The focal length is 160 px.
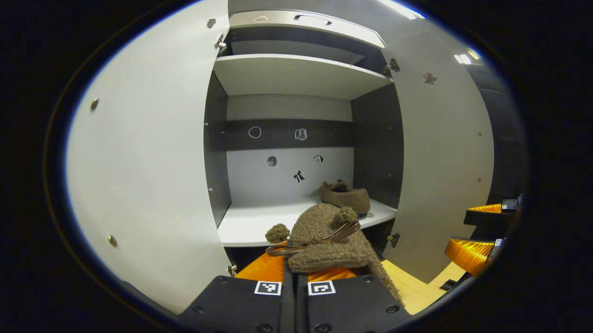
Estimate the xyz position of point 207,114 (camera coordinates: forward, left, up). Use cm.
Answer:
(28.3, 19.8, 13.4)

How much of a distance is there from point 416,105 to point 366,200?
310 mm

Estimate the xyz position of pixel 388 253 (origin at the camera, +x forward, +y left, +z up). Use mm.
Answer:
(353, -299, -314)

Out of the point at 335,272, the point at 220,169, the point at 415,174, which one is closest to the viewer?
the point at 335,272

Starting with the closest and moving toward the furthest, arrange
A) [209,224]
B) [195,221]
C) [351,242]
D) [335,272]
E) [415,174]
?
[335,272] < [351,242] < [195,221] < [209,224] < [415,174]

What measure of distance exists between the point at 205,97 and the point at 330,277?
13.18 inches

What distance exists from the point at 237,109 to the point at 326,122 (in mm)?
339

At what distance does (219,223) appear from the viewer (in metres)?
0.327

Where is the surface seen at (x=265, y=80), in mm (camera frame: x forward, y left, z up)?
(394, 92, 300)

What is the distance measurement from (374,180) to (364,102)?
1.088 ft

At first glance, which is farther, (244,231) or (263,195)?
(263,195)

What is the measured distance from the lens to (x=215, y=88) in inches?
12.70

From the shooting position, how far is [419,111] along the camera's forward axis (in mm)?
270

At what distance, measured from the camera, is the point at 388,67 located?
31.4 centimetres

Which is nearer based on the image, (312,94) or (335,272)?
(335,272)

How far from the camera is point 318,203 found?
0.499 meters

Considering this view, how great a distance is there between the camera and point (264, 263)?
91 millimetres

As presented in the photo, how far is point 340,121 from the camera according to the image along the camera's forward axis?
1.892 ft

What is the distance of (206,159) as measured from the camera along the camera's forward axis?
291 mm

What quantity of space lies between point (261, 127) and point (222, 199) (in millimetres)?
302

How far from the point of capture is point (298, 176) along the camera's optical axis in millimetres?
562

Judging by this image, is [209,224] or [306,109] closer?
[209,224]

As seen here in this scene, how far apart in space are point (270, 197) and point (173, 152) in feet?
1.437
